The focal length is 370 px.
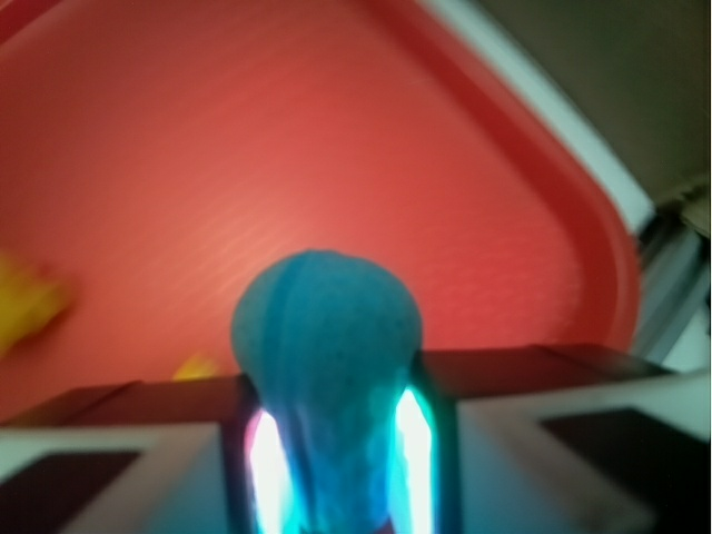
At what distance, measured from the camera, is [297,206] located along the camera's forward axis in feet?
0.494

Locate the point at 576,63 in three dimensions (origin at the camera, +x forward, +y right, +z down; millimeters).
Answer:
(166, 116, -101)

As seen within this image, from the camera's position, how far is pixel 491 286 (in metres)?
0.153

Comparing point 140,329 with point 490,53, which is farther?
point 490,53

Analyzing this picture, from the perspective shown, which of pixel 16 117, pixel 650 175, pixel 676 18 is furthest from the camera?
pixel 650 175

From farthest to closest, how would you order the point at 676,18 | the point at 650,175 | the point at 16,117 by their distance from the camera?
the point at 650,175, the point at 16,117, the point at 676,18

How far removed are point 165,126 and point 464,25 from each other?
6.26 inches

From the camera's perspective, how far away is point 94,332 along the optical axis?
0.133m

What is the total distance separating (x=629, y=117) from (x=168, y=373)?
0.234 meters

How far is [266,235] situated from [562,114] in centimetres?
16.4

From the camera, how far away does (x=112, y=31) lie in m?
0.157

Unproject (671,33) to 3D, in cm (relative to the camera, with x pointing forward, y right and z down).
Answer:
(12.6, 13.4, -9.6)

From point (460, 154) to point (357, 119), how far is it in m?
0.048

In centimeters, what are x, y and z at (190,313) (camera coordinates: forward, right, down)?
(13.9, -5.6, 1.6)

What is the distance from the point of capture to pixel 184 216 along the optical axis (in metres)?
0.145

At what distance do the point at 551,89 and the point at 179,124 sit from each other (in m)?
0.184

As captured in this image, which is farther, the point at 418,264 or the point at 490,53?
the point at 490,53

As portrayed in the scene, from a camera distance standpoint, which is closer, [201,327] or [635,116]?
[201,327]

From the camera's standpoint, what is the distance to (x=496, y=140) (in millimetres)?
161

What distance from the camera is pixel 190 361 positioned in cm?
13.6

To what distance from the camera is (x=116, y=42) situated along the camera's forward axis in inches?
6.14

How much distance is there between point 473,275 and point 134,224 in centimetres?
13.9

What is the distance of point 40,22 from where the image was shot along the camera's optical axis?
15.4cm
